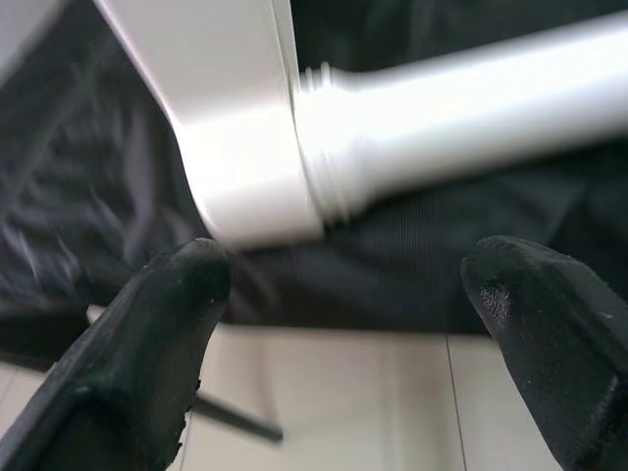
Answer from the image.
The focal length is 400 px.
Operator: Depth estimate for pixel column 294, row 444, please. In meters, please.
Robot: 0.80 metres
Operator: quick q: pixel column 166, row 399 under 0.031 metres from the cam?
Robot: nope
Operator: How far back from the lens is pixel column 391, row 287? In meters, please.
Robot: 0.16 metres
